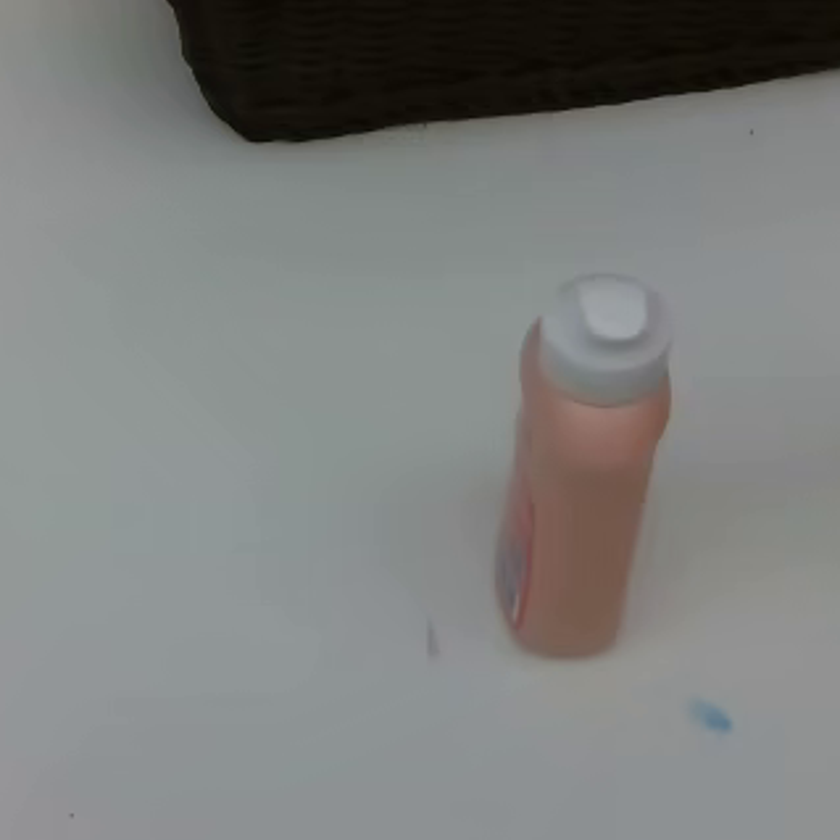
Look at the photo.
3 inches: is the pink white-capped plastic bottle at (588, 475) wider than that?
Nope.
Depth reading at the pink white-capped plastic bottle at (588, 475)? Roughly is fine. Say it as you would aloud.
Fourteen inches.
